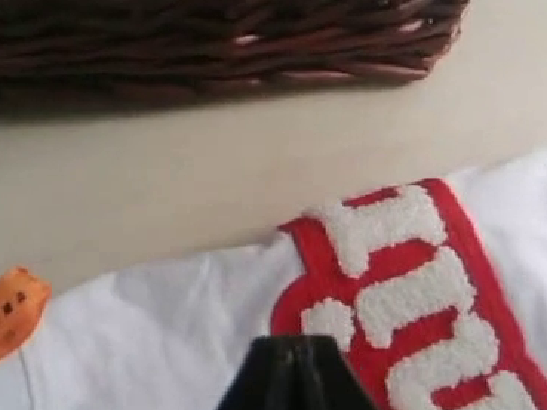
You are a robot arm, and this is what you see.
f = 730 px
What distance is pixel (359, 91) from the camera at?
Options: 342 millimeters | 196 millimeters
342 millimeters
Farther one, the red-outlined lettering seen at (424, 318) or pixel (315, 132)?
Options: the red-outlined lettering seen at (424, 318) | pixel (315, 132)
pixel (315, 132)
Tell me the distance between the camera and pixel (436, 353).
Options: 174 millimeters | 253 millimeters
253 millimeters
Along the viewing direction, how far away is pixel (372, 184)?
Options: 160 millimeters | 312 millimeters
312 millimeters
What depth would a depth sensor at the camera report for pixel (249, 52)?
Options: 292 millimeters | 834 millimeters | 415 millimeters | 588 millimeters
292 millimeters
Estimate the true distance between the red-outlined lettering seen at (424, 318) and pixel (94, 36).
Options: 259 millimeters | 94 millimeters | 56 millimeters | 156 millimeters
156 millimeters
Camera-to-pixel (94, 36) range?
Options: 94 millimeters | 188 millimeters | 133 millimeters | 265 millimeters
265 millimeters
How far is pixel (497, 395) from me, looking through this camera?
Options: 39 millimeters | 72 millimeters | 134 millimeters | 249 millimeters
249 millimeters
